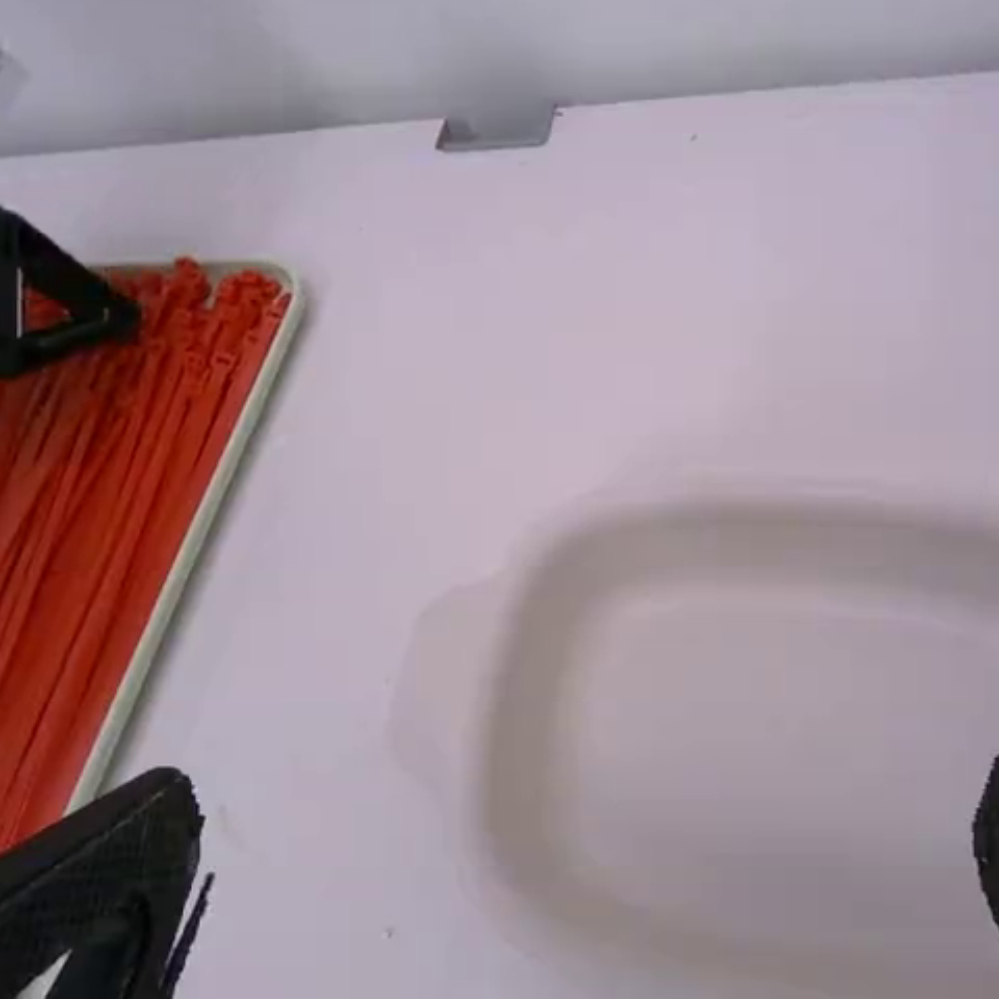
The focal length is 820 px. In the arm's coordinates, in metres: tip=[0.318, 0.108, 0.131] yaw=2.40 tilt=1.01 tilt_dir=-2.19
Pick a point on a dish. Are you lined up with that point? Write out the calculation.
Dish: pixel (812, 531)
Spot straight below the gripper: (706, 922)
Error right in the image ~ 0.044 m
Error up in the image ~ 0.110 m
Image right, in the arm's axes = (cos(yaw), sin(yaw)) = (cos(2.40), sin(2.40)) = (-0.737, 0.675)
Image up, in the arm's axes = (-sin(yaw), cos(yaw)) = (-0.675, -0.737)
Move = error right * image right + error up * image up = 0.044 * (-0.737, 0.675) + 0.110 * (-0.675, -0.737) = (-0.107, -0.051) m
Target = tip + move = (0.318, 0.108) + (-0.107, -0.051) = (0.211, 0.057) m
Distance to move = sqrt((-0.107)**2 + (-0.051)**2) = 0.119 m
Lined up (within 0.02 m)? 0.119 >= 0.02, so no
